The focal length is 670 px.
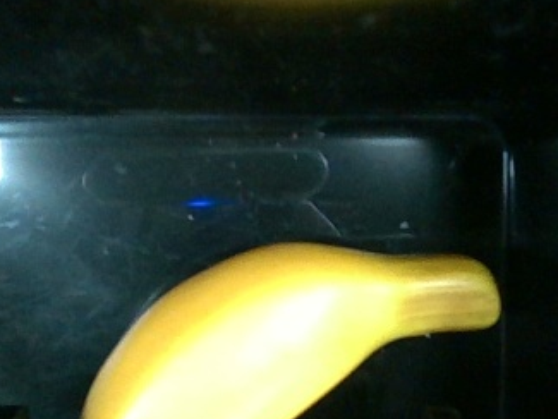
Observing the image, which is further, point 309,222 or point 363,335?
point 309,222

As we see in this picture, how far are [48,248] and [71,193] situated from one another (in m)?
0.015

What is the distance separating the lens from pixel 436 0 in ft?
0.249

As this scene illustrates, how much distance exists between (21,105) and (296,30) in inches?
3.45

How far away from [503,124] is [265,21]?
105 millimetres

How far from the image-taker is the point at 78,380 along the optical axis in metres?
0.168

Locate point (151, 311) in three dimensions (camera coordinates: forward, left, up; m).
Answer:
(0.146, 0.028, -0.022)

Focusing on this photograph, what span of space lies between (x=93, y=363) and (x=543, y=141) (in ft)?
0.405

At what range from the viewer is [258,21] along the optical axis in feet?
0.271

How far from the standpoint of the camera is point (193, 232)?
0.168 metres

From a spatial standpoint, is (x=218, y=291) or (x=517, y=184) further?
(x=517, y=184)

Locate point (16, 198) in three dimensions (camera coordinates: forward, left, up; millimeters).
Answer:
(164, 65, 3)

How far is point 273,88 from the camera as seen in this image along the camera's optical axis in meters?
0.129

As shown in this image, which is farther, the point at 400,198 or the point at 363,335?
the point at 400,198

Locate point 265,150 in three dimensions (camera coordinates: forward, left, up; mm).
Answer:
(168, 4, 15)

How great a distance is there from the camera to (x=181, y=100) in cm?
14.3

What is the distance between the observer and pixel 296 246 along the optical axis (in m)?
0.154

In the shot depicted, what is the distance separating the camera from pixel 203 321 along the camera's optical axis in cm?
13.7

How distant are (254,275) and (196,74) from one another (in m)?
0.047

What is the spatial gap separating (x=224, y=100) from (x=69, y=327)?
0.233 ft

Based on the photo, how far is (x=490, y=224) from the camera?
0.570ft
